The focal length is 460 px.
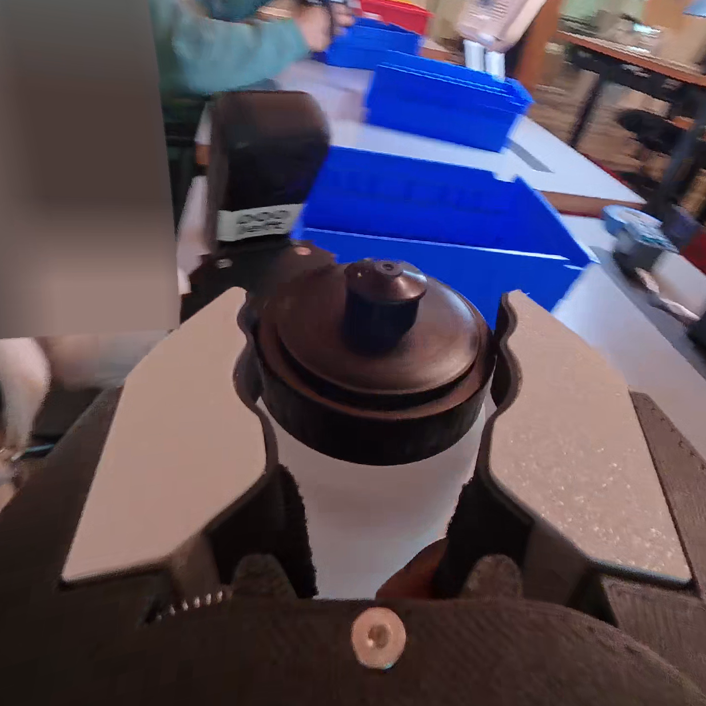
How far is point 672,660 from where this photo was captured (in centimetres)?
5.3

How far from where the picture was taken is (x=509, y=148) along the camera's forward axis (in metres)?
0.886

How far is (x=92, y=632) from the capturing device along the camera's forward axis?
0.058 meters

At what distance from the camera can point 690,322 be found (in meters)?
0.557

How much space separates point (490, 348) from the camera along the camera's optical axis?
0.121m

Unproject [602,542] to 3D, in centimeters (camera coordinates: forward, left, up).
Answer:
(6.4, -3.5, -2.6)

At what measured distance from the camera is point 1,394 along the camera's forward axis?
24.3 centimetres

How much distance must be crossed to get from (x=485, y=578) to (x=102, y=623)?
0.047 metres

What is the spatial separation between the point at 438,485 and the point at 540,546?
0.284m

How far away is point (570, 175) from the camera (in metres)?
0.826

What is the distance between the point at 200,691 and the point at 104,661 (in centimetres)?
1.1

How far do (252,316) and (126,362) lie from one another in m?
0.221

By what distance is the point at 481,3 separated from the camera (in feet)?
3.324

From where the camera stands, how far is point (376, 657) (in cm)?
5.6

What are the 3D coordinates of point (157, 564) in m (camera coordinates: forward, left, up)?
(0.065, 0.025, -0.027)

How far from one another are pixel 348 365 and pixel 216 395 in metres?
0.032

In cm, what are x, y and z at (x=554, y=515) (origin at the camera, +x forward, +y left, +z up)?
(6.8, -3.0, -2.3)
